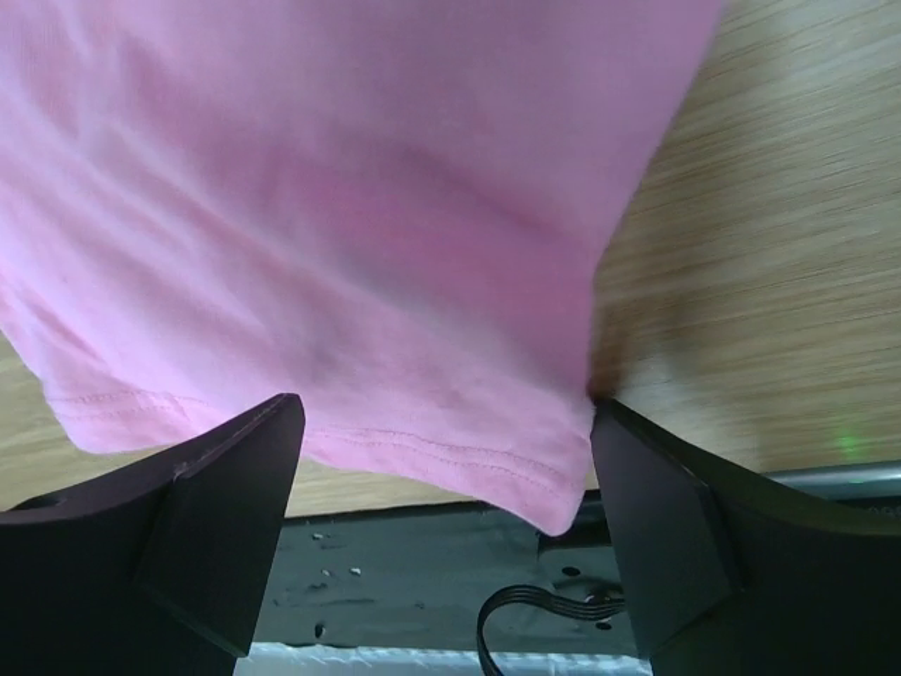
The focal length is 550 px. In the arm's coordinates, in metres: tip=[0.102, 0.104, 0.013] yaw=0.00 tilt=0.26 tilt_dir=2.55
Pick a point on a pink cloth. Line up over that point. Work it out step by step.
Pink cloth: pixel (352, 204)
Spot straight below the gripper: (442, 404)
Gap right in the image: about -0.020 m
Gap up in the image: about 0.055 m
Image right, in the arm's axes = (cos(yaw), sin(yaw)) = (cos(0.00), sin(0.00)) = (1.000, 0.000)
Image up, in the arm's axes = (-sin(yaw), cos(yaw)) = (0.000, 1.000)
Move = gap right * image right + gap up * image up = -0.020 * (1.000, 0.000) + 0.055 * (0.000, 1.000) = (-0.020, 0.055) m
Target = tip + move = (0.102, 0.104) + (-0.020, 0.055) = (0.082, 0.159) m
Distance to move = sqrt((-0.020)^2 + 0.055^2) = 0.059 m
Lined up to begin with (within 0.02 m)? 0.059 >= 0.02, so no
